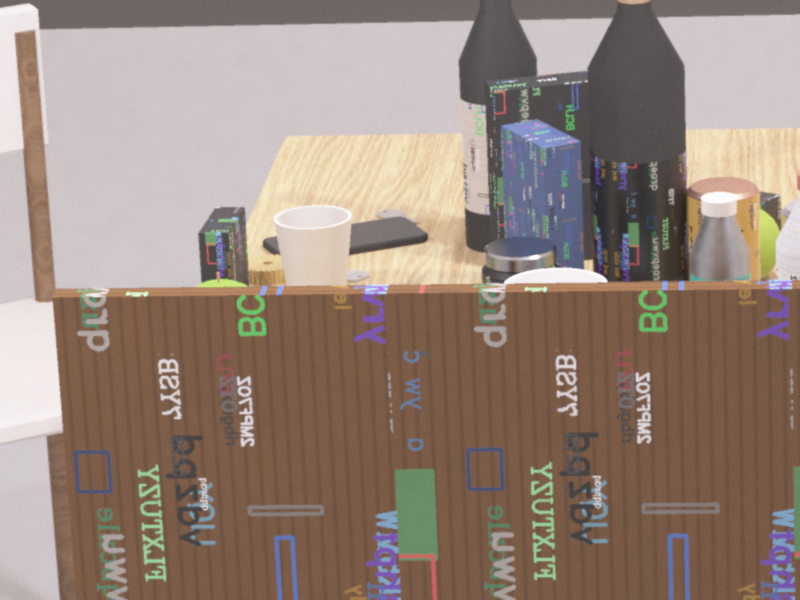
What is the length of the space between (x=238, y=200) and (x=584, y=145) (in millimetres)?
3221

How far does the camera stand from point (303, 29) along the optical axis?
7.786 meters

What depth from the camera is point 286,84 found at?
7.363m

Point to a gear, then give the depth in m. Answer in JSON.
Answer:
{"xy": [266, 270], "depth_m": 3.430}

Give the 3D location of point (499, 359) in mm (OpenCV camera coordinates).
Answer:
(74, 44, 2678)

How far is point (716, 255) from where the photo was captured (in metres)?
3.077

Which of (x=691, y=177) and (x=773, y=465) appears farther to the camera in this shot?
(x=691, y=177)

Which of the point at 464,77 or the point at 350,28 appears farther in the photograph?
the point at 350,28

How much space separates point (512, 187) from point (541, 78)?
0.166 meters

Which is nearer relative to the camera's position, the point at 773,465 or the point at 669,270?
the point at 773,465

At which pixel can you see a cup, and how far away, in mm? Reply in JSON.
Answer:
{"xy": [314, 245], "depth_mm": 3313}

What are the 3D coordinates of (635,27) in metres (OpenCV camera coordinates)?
(0.211, -0.244, 3.208)

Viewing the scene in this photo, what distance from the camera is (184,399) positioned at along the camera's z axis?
271.2 centimetres

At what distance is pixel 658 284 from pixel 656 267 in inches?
23.60

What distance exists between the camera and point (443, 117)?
7078 mm

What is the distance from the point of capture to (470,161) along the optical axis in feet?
11.409

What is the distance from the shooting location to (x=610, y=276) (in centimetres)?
327.2

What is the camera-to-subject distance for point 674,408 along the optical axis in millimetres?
2677

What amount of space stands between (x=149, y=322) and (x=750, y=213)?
75.2 centimetres
